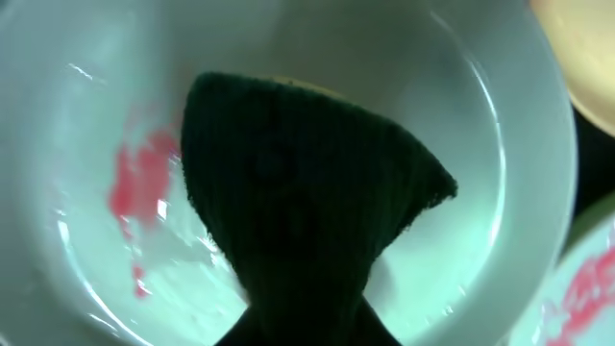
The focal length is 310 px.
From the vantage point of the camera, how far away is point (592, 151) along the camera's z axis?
11.8 centimetres

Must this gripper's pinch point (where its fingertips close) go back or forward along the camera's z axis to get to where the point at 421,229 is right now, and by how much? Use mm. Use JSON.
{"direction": "forward", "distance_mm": 26}

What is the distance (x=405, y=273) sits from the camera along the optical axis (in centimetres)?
12.7

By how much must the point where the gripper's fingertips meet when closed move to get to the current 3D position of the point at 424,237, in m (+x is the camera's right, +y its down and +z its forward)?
(0.046, -0.008, 0.027)

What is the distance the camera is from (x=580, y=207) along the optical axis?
124mm

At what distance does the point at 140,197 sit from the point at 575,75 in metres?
0.153

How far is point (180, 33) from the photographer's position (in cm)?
9.3

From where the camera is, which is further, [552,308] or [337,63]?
[552,308]

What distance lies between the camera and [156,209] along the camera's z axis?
4.28 inches

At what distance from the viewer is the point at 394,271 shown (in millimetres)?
126

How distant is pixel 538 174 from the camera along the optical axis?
10.5cm

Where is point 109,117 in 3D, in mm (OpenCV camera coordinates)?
(-64, -18, 98)

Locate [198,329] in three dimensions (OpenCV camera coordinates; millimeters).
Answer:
(-46, 64, 127)

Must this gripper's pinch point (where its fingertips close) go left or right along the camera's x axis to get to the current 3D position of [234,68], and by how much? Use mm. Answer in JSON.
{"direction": "left", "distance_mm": 23}

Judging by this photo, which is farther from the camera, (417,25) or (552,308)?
(552,308)

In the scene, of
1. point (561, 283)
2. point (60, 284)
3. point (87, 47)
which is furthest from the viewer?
point (561, 283)

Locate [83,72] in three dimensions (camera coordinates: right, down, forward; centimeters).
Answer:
(-6.7, -3.0, 9.2)

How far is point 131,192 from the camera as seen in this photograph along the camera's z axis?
0.106m

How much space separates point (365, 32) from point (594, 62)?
7.7 cm

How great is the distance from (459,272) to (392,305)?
1.22 inches

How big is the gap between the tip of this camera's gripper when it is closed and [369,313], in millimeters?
33

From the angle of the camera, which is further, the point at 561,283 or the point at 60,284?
the point at 561,283

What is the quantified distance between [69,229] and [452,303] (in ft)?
0.493

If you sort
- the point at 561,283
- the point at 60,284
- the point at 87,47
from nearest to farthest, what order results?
the point at 87,47 < the point at 60,284 < the point at 561,283

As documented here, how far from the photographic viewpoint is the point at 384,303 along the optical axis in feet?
0.431

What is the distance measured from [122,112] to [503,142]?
0.422 feet

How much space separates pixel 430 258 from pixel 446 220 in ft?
0.056
